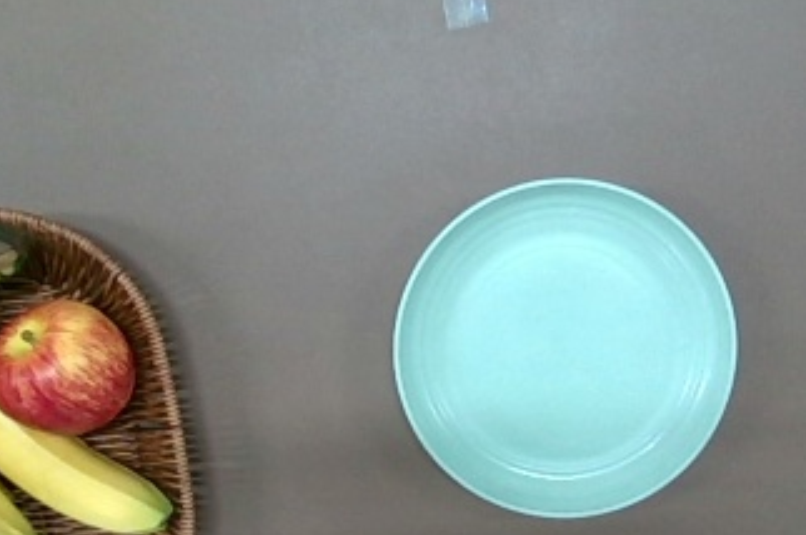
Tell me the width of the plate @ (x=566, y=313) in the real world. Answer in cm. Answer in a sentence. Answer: To fit around the plate @ (x=566, y=313), the fingers should spread 19.6 cm.
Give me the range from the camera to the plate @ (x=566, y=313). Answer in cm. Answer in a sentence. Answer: The plate @ (x=566, y=313) has a depth from the camera of 57.5 cm.
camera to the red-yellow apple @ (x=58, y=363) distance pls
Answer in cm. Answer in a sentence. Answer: The red-yellow apple @ (x=58, y=363) appears at a camera distance of 52.1 cm.
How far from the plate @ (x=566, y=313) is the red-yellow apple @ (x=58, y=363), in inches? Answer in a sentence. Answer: The actual distance between the red-yellow apple @ (x=58, y=363) and the plate @ (x=566, y=313) is close to 11.2 in.
